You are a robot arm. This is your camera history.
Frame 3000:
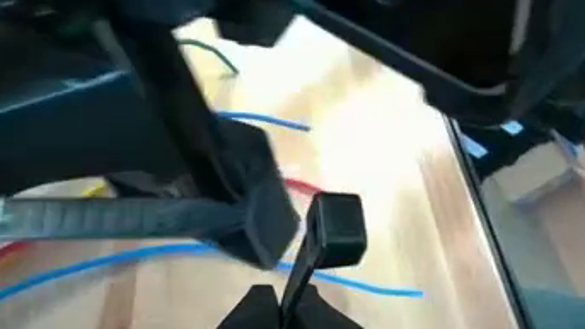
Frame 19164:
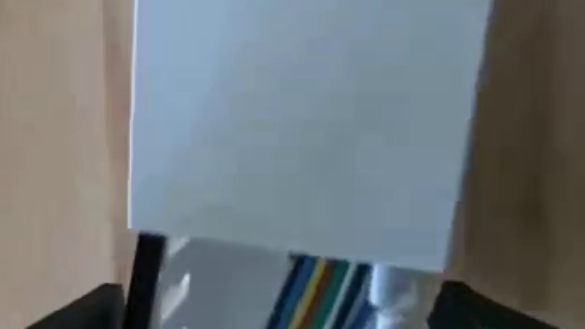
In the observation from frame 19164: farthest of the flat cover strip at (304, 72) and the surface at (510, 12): surface at (510, 12)
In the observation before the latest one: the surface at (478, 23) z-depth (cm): 7.2
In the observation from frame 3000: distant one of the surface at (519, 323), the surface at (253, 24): surface at (519, 323)
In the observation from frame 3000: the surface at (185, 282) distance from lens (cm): 18.9
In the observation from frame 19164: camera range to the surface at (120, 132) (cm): 13.8
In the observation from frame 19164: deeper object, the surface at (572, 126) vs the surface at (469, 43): surface at (572, 126)
